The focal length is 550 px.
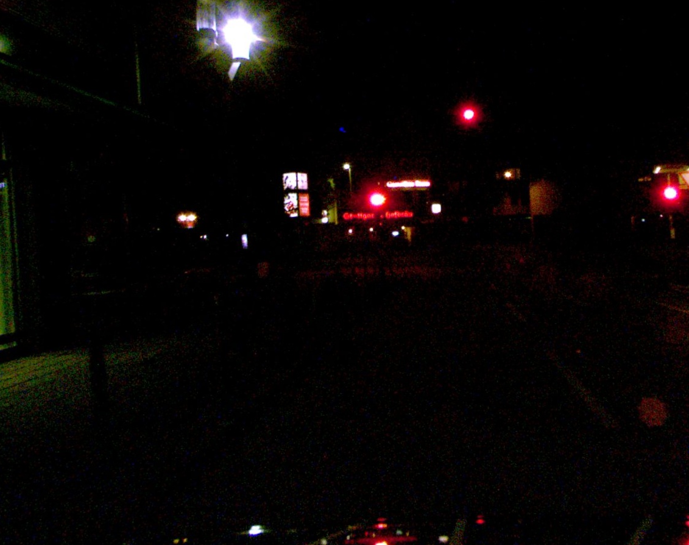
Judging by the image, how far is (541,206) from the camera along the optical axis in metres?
59.2

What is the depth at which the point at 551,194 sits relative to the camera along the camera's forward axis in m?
56.7

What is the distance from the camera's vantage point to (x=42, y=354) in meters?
9.73

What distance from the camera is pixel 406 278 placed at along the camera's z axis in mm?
21418

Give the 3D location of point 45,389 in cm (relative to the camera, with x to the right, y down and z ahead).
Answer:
(-320, 130, 743)

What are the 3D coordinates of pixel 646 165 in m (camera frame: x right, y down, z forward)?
(25.81, -8.91, 41.49)

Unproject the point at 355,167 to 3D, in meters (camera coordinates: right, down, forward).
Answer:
(2.26, -10.58, 55.64)

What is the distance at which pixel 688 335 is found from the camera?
7.59m

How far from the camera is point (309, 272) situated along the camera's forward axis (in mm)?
28822

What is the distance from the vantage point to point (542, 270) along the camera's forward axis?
22.9m

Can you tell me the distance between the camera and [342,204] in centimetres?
5579

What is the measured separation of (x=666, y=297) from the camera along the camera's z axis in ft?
39.1
